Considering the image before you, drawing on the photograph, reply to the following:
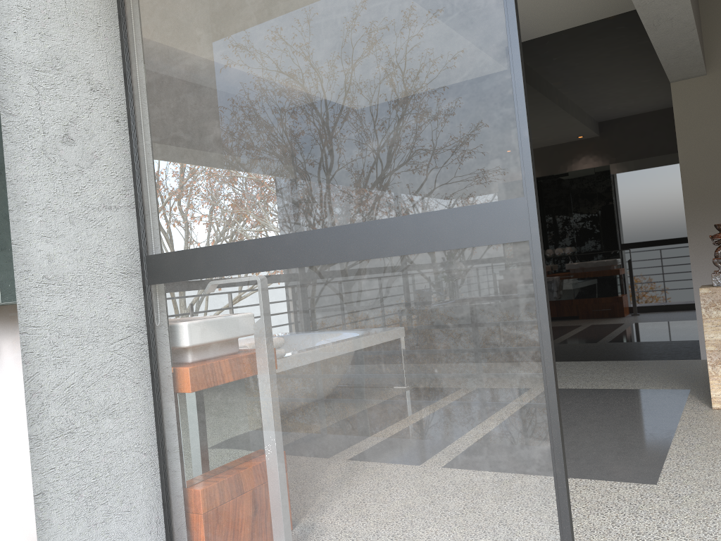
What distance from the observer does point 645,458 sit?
284 centimetres

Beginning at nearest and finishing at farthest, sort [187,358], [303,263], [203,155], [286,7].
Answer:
1. [303,263]
2. [187,358]
3. [203,155]
4. [286,7]

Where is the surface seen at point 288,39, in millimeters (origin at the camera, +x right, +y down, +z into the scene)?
(-444, -1379, 3838)

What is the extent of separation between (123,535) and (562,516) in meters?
1.27

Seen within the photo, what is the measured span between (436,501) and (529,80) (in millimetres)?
4396

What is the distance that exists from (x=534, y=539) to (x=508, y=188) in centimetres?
182

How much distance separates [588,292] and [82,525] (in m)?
4.82

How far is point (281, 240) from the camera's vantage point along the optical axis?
169 centimetres

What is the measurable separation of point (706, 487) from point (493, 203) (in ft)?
5.92

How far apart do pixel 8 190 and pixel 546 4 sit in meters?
4.60

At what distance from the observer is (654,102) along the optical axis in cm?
528

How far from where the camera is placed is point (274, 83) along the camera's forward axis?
12.4ft

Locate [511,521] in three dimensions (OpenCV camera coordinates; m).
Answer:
(0.74, 1.25, 3.05)

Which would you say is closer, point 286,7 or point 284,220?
point 286,7

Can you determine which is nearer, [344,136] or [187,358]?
[187,358]

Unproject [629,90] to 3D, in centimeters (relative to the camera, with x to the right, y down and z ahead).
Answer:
(232, -150, 538)

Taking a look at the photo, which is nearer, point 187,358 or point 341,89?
point 187,358

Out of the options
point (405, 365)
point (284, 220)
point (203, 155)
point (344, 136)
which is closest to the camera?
point (405, 365)

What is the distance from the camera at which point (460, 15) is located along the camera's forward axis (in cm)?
403

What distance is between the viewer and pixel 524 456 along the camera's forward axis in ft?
8.62

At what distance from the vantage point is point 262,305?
9.78 feet

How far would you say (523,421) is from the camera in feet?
8.32

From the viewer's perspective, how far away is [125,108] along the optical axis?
1.99m
